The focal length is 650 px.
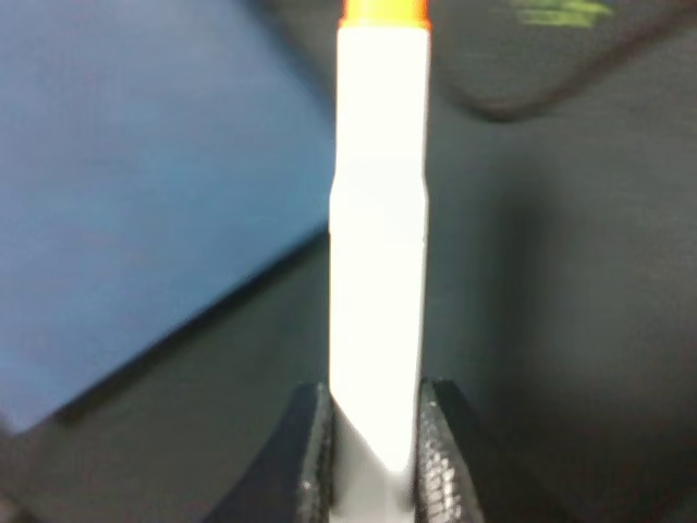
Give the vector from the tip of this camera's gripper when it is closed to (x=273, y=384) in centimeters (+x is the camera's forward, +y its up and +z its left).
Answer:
(10.6, -1.0, 2.9)

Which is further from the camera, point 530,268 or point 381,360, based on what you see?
point 530,268

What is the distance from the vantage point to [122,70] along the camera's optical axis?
0.189m

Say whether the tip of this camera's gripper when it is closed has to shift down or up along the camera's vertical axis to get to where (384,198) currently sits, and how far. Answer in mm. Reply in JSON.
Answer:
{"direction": "up", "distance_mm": 40}

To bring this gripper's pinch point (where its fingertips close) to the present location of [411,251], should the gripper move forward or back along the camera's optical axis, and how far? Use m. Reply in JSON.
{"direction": "back", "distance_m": 0.023}

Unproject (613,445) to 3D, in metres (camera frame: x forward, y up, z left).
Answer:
(0.216, -0.059, -0.087)

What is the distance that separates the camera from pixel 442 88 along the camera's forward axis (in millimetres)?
192

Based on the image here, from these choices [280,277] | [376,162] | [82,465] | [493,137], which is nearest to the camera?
[376,162]

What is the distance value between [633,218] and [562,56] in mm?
52

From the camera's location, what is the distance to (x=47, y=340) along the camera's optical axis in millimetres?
218

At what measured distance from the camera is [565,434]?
0.713 ft

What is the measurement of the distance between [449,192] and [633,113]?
55mm

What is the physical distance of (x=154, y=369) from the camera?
0.231 metres

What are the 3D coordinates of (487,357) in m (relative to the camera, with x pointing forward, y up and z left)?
(0.213, -0.030, -0.046)

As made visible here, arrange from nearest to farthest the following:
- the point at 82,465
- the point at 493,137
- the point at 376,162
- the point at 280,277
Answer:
1. the point at 376,162
2. the point at 493,137
3. the point at 280,277
4. the point at 82,465

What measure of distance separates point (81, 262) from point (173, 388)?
0.055 meters

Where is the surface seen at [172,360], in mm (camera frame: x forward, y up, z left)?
(229, -33, 60)

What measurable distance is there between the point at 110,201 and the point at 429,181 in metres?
0.097

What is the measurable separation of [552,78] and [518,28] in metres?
0.017

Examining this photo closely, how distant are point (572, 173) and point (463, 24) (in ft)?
0.175

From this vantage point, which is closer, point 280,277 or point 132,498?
point 280,277

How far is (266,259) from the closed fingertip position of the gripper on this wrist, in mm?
93

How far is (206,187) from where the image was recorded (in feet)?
0.646

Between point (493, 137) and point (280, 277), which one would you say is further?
point (280, 277)

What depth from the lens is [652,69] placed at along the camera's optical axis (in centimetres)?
18.3

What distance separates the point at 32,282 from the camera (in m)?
0.212

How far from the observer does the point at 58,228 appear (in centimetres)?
20.6
